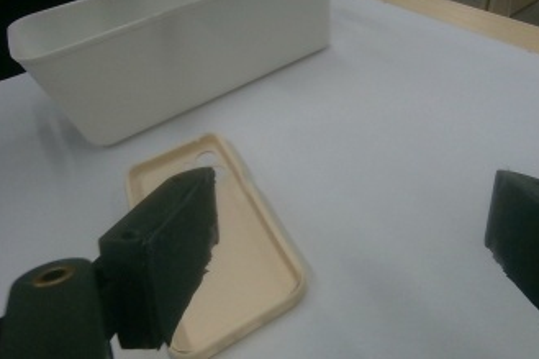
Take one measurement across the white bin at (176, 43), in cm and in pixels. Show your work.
Actual size ~ 25.6 cm
Opposite edges: (41, 88), (328, 2)
Size in pixels = sqrt((328 - 41)**2 + (88 - 2)**2) = 300 px
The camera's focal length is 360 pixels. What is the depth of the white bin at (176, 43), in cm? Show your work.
Distance = focal length * actual size / size in pixels = 360 * 25.6 / 300 = 30.7 cm
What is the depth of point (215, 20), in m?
0.298
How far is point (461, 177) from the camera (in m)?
0.252
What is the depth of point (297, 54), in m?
0.371
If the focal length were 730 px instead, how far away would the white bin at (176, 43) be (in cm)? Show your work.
Distance = focal length * actual size / size in pixels = 730 * 25.6 / 300 = 62.3 cm
